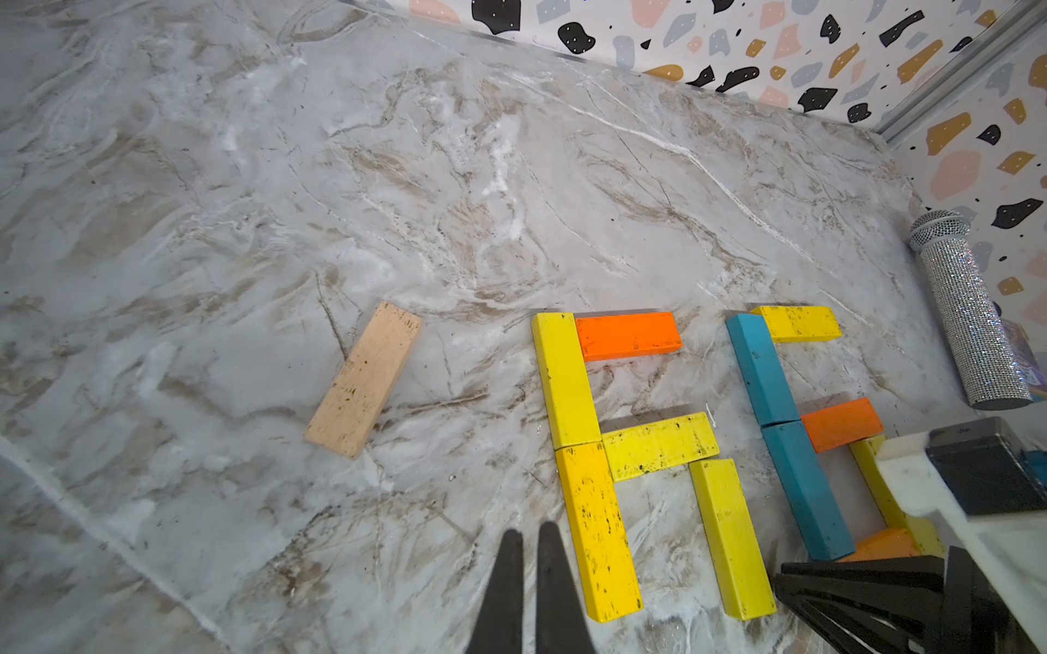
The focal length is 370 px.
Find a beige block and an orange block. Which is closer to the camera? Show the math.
Beige block: pixel (365, 380), depth ~ 21.5 cm
Orange block: pixel (627, 335), depth ~ 28.1 cm
Compare the depths: 21.5 < 28.1
Closer: beige block
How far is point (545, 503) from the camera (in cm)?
23.0
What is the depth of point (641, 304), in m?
0.31
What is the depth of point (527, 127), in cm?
35.9
